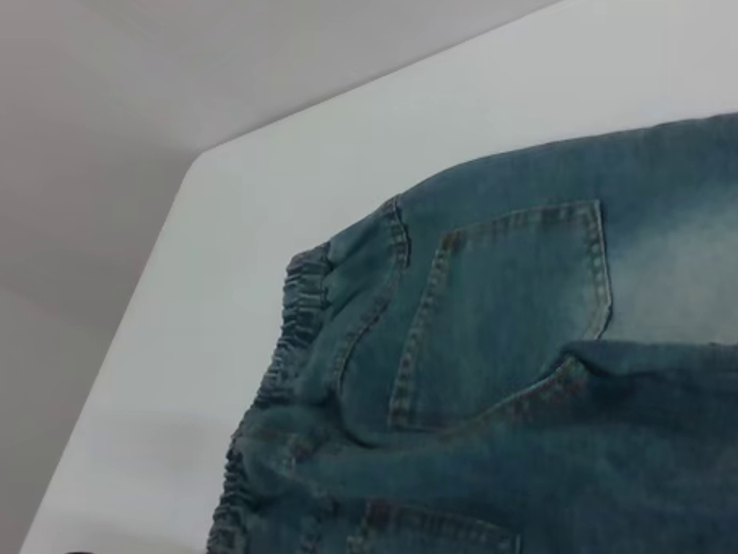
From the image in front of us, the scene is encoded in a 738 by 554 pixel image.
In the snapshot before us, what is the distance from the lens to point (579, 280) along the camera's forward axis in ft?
1.472

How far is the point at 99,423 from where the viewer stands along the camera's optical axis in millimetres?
856

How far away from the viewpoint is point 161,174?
96.2cm

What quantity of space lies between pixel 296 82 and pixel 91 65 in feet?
0.578

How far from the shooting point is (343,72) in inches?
28.67

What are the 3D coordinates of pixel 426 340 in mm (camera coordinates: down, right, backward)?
(33, 30, -516)

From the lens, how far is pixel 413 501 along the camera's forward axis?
17.67 inches

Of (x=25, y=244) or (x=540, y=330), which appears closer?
(x=540, y=330)

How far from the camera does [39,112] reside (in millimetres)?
900

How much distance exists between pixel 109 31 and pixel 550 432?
0.509m

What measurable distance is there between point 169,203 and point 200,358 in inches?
12.14

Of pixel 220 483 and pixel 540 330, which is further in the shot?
pixel 220 483

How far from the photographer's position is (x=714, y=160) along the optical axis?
16.42 inches

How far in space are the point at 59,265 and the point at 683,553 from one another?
100.7 centimetres

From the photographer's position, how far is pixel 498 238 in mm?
507

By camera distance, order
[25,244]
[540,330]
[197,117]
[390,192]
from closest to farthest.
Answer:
1. [540,330]
2. [390,192]
3. [197,117]
4. [25,244]

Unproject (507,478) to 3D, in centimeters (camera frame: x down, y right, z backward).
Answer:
(8.4, 5.8, -41.0)

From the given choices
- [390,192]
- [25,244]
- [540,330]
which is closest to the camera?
[540,330]

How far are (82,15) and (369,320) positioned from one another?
1.177 feet

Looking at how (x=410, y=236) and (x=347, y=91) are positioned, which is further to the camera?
(x=347, y=91)

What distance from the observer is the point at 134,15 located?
72.3cm

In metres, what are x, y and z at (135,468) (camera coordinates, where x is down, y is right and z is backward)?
(0.146, -0.177, -0.755)

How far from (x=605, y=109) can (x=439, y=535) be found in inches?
9.01
